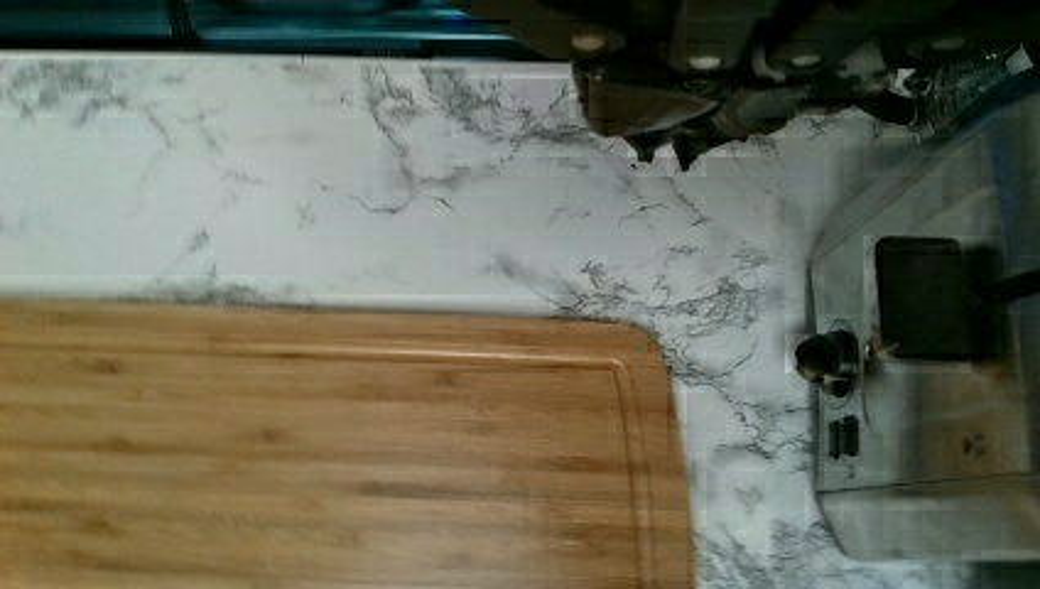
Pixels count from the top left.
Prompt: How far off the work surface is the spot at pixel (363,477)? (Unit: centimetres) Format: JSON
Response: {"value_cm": 2}

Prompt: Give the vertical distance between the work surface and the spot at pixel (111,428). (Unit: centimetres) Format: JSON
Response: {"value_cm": 2}

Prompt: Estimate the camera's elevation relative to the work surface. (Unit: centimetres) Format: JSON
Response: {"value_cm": 38}

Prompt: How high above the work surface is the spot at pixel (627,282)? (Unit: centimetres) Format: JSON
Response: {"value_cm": 0}

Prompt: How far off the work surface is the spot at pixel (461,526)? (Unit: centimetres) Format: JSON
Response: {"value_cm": 2}

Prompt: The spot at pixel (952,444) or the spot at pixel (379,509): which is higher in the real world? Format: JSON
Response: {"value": "spot at pixel (952,444)"}

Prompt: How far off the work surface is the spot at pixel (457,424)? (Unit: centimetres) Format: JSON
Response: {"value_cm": 2}

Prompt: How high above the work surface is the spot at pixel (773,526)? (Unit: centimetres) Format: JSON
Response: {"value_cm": 0}

